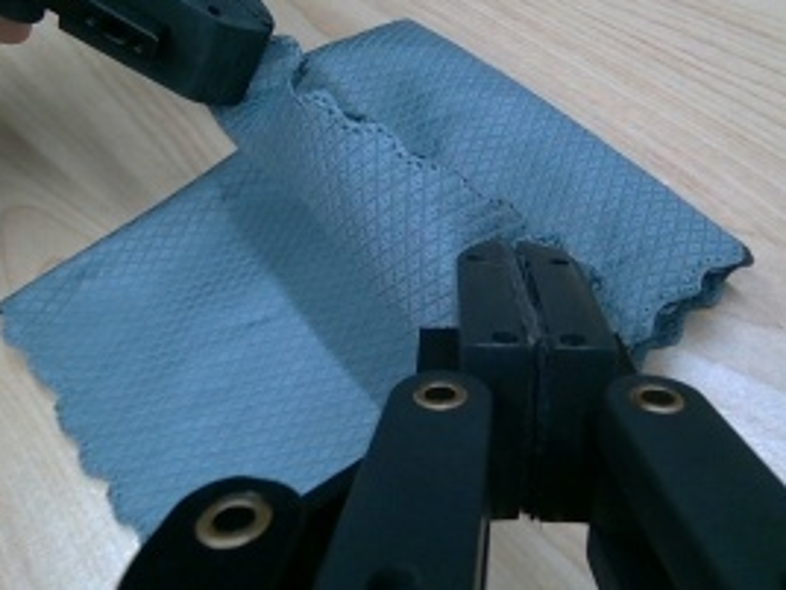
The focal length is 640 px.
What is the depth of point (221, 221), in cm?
17.1
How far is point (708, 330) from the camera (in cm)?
14.0
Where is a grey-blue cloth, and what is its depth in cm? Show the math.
Position in the image: (215, 339)
Endpoints: (34, 369), (597, 140)
Span in pixels = √((597 - 34)² + (369 - 140)²) = 608 px
Real span ≈ 14.6 cm
Distance = focal length · real span / span in pixels = 640 · 14.6 / 608 = 15.4 cm
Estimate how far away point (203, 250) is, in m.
0.168
